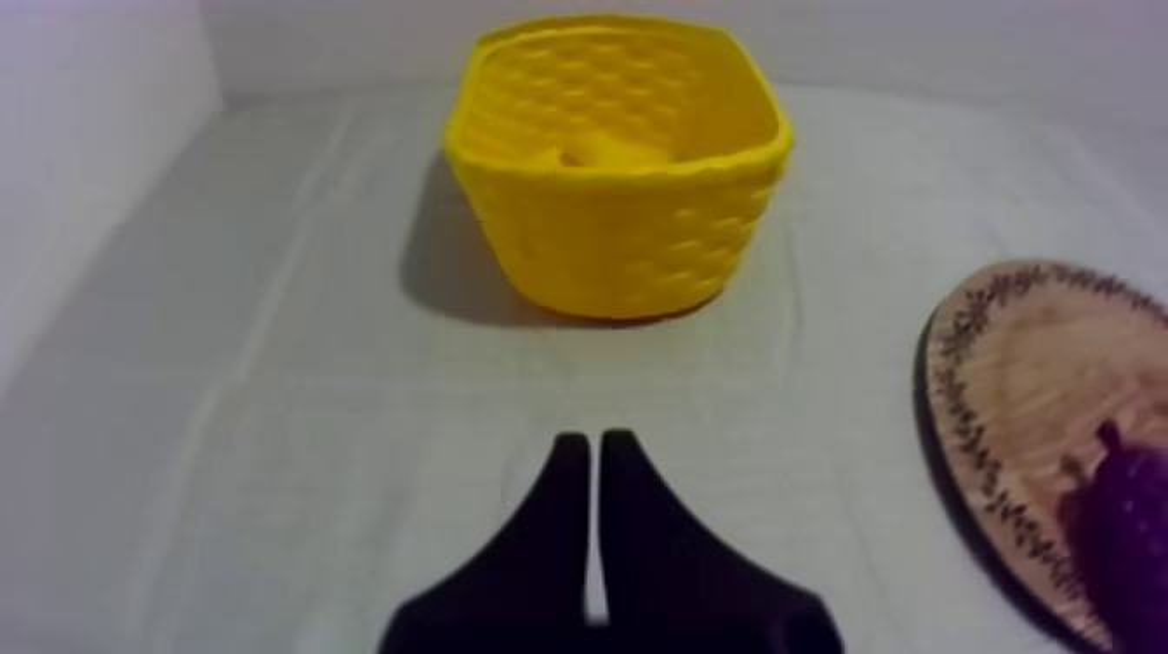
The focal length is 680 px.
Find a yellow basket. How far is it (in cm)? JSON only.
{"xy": [617, 131], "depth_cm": 51.7}
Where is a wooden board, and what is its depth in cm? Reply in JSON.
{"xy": [1043, 341], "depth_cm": 38.0}
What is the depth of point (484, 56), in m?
0.429
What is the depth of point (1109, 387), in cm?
35.2
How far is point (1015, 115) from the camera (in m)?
0.665
